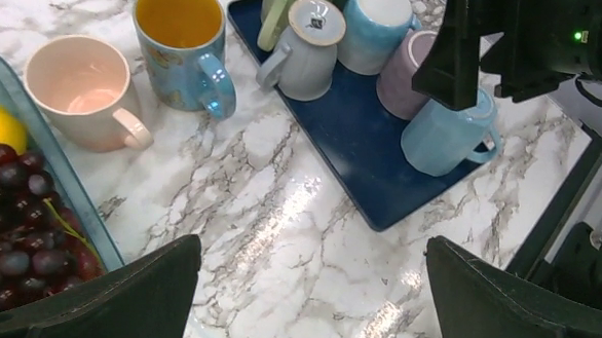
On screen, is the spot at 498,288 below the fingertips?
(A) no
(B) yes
B

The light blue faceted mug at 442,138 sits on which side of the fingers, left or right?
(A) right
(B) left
A

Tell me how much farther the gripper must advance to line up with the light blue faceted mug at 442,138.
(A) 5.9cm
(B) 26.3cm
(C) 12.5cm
B

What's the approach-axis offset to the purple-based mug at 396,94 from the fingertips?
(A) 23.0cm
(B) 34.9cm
B

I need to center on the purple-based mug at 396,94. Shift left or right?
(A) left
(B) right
B

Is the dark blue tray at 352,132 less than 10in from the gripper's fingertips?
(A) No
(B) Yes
A

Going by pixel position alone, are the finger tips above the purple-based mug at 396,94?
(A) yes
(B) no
B

